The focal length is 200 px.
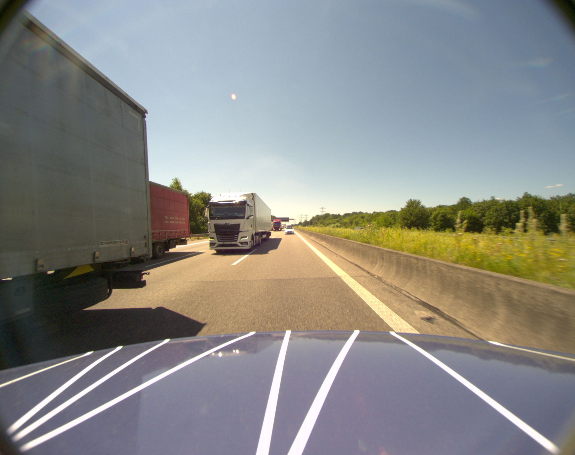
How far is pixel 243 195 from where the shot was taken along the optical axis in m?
13.4

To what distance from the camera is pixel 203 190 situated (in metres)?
54.1

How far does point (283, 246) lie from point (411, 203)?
67.3 meters

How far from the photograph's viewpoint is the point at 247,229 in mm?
12204

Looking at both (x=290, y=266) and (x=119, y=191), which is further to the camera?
(x=290, y=266)

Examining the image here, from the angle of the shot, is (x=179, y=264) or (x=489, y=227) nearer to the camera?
(x=179, y=264)

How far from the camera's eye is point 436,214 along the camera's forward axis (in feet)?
241

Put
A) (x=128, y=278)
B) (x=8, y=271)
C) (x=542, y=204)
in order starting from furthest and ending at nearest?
1. (x=542, y=204)
2. (x=128, y=278)
3. (x=8, y=271)

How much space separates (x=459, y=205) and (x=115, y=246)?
4109 inches

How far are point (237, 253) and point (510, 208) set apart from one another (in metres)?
84.2

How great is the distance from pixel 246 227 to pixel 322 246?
586cm

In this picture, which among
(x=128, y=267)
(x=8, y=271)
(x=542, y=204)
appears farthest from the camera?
(x=542, y=204)

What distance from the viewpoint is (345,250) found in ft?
30.6

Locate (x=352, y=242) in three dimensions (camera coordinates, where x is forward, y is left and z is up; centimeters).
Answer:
(942, -297, -57)

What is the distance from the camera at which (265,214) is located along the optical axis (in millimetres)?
20902

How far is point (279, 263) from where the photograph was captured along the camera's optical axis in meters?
9.02

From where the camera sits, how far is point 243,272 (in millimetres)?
7464

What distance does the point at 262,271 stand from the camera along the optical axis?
7.65 meters

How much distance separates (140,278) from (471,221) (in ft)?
303

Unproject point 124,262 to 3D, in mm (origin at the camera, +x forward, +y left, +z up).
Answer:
(3514, 2855, -574)

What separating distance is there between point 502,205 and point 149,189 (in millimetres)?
89351

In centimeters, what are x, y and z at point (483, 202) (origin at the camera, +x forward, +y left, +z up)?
(6920, -6671, 931)

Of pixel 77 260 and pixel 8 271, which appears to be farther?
pixel 77 260
